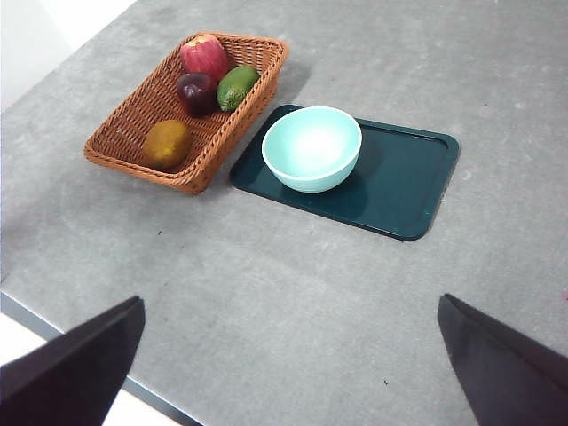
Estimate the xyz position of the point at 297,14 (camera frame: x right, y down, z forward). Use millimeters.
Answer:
(12, -368, 750)

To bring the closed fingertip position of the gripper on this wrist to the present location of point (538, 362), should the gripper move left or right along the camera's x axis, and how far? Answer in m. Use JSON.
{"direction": "right", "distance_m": 0.049}

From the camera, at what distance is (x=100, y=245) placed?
51.4cm

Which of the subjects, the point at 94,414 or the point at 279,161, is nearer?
the point at 94,414

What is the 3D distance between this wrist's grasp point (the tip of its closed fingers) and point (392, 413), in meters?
0.280

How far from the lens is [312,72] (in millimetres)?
643

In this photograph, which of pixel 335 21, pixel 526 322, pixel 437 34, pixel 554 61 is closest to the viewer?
pixel 526 322

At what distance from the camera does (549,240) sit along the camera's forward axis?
0.410 m

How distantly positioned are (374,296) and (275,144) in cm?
21.6

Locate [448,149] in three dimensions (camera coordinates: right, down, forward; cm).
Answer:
(19.4, -7.7, 49.5)

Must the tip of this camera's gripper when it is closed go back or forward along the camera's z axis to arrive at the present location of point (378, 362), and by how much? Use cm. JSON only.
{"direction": "forward", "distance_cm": 24.9}

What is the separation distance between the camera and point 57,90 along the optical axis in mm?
751

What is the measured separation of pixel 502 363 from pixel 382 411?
296mm

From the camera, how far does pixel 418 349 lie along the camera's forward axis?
1.224 ft

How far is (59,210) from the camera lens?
1.850 ft

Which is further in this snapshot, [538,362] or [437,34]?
[437,34]

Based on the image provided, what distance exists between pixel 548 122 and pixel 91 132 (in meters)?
0.663

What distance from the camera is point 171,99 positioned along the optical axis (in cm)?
63.2

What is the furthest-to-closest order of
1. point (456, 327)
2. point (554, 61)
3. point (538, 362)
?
1. point (554, 61)
2. point (456, 327)
3. point (538, 362)

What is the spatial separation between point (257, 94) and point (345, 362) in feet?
1.176

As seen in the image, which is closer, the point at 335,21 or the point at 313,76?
the point at 313,76

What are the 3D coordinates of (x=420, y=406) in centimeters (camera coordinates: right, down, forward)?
(11.1, 16.7, 34.7)

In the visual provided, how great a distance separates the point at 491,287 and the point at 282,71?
455 mm

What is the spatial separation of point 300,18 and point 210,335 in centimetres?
59.5

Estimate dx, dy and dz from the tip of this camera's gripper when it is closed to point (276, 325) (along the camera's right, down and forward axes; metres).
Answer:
(-0.016, 0.087, 0.287)

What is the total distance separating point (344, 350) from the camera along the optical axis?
385 millimetres

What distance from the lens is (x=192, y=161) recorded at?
56.3 centimetres
